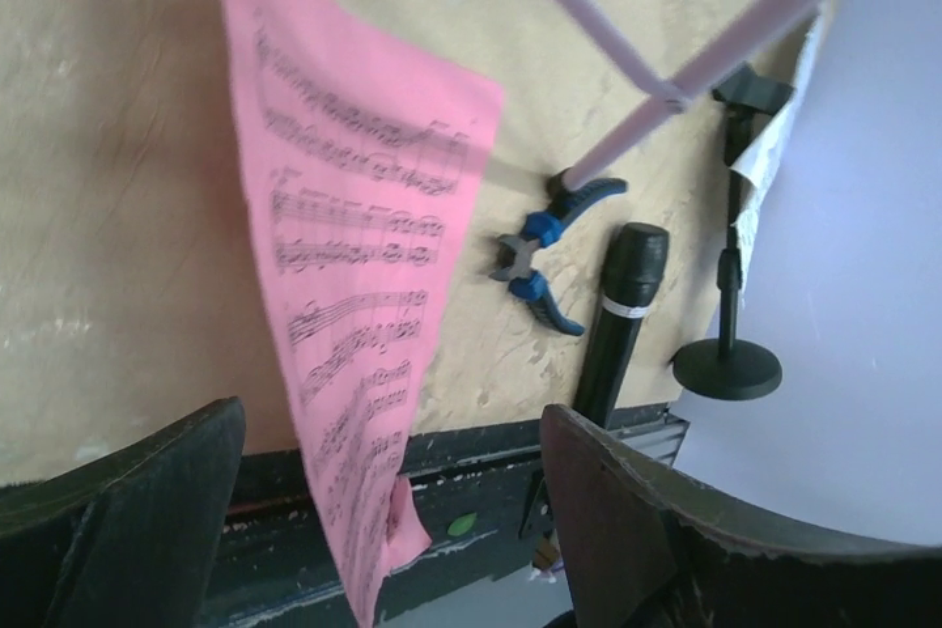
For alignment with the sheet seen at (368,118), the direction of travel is left.
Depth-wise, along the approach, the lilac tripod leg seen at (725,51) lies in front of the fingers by 11.5 cm.
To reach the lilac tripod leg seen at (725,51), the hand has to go right.
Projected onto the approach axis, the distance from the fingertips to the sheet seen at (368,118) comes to 15.9 cm.
